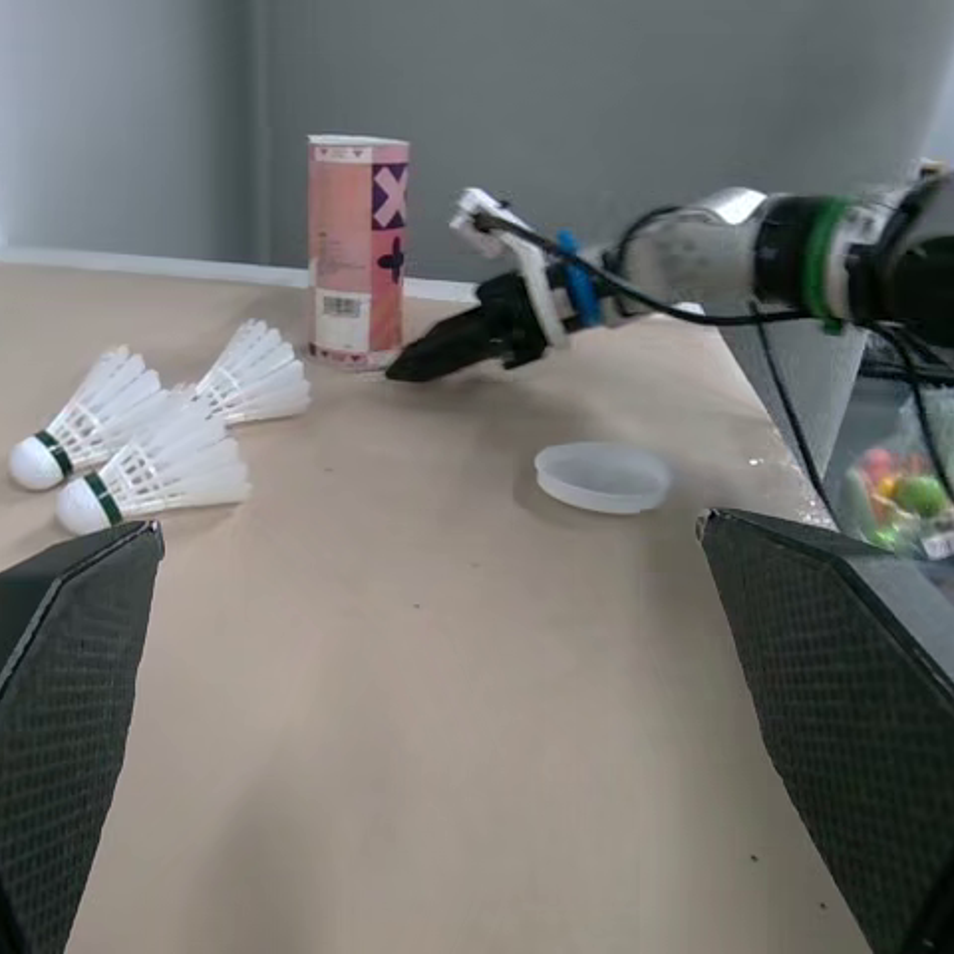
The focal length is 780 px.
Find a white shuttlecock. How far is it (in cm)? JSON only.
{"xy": [118, 392], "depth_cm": 37.4}
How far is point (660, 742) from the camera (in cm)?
23.3
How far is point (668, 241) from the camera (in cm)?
41.9
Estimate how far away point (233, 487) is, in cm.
35.0
